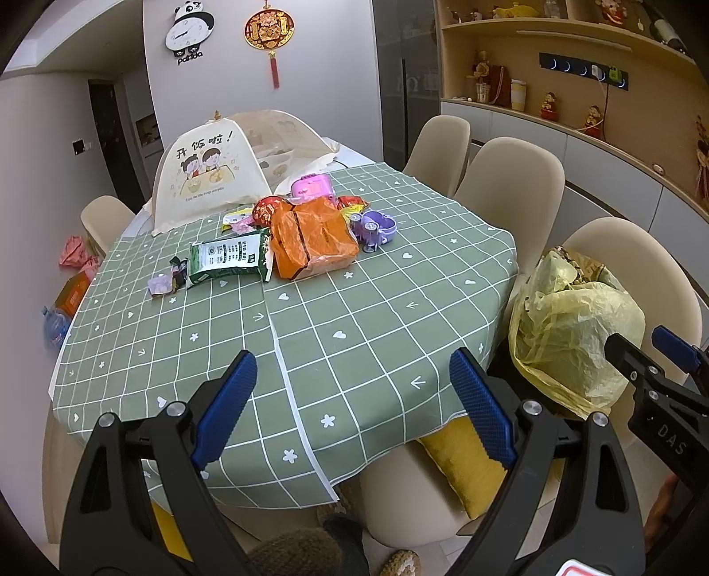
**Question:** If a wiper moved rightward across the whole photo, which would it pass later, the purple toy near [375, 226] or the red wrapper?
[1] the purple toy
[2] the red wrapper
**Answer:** 1

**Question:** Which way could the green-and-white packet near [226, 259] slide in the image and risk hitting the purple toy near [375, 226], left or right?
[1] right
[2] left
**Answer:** 1

